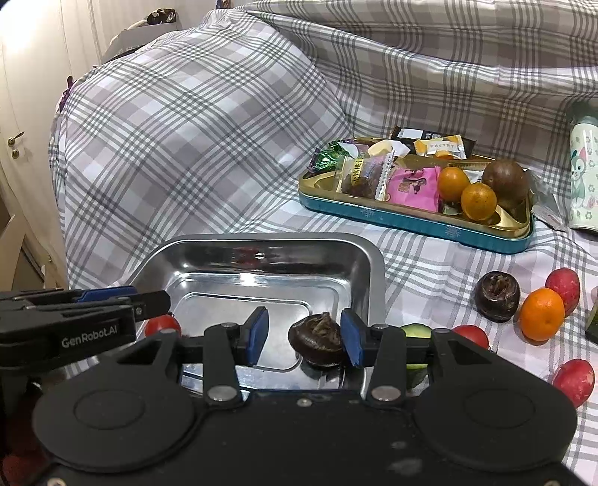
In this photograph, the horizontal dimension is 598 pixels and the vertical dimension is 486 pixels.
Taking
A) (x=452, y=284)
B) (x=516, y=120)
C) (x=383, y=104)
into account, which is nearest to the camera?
(x=452, y=284)

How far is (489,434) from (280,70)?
50.7 cm

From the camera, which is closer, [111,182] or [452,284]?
[452,284]

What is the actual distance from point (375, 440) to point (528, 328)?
0.197 metres

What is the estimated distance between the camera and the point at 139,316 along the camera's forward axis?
0.480ft

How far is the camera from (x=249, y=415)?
0.050 m

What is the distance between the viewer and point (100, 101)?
0.294 metres

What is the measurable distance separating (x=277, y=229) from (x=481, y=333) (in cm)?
25.6

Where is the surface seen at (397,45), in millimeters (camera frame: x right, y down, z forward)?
(152, -336, 361)

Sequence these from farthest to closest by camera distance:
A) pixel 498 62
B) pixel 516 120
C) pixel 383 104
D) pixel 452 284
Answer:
pixel 383 104
pixel 516 120
pixel 498 62
pixel 452 284

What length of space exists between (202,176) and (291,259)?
0.605ft

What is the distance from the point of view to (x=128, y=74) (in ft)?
1.027

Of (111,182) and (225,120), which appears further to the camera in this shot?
(225,120)

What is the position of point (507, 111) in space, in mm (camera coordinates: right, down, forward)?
(316, -210, 316)

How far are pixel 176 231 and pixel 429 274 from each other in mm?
315

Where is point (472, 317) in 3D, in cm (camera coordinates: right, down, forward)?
(13.5, 5.9, 19.3)

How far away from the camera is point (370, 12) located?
0.316m

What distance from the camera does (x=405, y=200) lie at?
0.960 feet

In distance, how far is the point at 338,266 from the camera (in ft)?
0.836

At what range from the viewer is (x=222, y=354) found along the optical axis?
7.4 centimetres

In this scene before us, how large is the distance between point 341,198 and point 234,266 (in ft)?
0.481

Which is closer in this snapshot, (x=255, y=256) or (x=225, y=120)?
(x=255, y=256)

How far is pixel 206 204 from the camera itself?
14.22 inches
